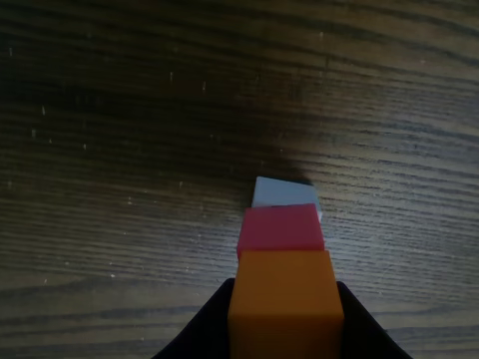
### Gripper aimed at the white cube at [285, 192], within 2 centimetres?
yes

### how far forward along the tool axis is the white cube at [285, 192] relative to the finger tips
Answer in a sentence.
Ignoring sideways offset, the white cube at [285, 192] is ahead of the fingertips along the approach axis by 4.9 centimetres.

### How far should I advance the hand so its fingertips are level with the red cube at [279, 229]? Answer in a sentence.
The forward offset of the red cube at [279, 229] from the gripper's fingertips along the gripper's axis is 1.5 centimetres.

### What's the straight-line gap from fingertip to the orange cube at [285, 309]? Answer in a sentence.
Distance from the claw tips to the orange cube at [285, 309] is estimated at 2.5 centimetres.

